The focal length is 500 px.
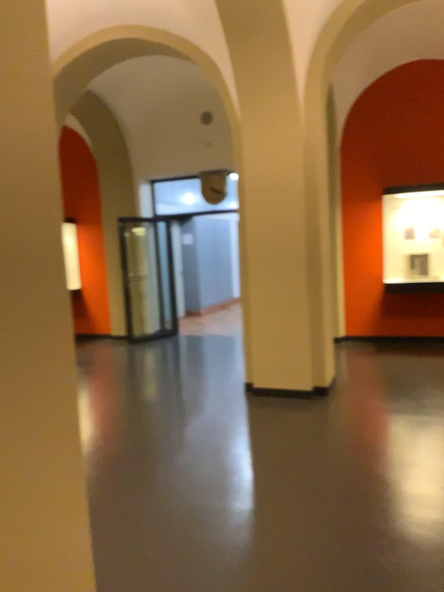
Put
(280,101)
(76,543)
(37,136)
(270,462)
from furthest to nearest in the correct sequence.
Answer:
(280,101), (270,462), (76,543), (37,136)

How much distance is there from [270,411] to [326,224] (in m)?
1.75

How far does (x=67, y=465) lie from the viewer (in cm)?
104

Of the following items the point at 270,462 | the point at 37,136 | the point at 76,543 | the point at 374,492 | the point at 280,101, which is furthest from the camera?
the point at 280,101

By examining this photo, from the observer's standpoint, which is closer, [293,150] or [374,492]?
[374,492]

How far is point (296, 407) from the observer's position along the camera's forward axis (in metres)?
4.45

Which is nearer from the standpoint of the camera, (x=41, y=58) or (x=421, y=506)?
(x=41, y=58)

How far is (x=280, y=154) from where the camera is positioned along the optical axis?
452cm

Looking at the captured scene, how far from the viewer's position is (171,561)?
235 centimetres

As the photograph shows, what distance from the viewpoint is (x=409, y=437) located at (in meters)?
3.64

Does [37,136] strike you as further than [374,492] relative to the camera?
No

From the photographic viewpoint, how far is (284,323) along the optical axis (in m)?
4.72

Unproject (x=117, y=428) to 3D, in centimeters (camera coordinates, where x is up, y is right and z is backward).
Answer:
(-117, -87, -422)

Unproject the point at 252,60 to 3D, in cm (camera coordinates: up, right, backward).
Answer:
(195, 26, -426)

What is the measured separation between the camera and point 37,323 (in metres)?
1.01

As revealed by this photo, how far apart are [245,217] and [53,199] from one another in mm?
3748

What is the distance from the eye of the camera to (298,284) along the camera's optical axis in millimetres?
4680

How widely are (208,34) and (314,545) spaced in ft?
13.1

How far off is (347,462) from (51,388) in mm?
2722

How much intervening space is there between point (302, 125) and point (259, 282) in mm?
1476

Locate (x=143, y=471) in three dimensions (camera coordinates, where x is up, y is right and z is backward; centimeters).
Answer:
(-121, -52, -332)

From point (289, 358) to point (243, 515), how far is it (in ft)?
7.12

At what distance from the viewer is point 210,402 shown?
4.67m
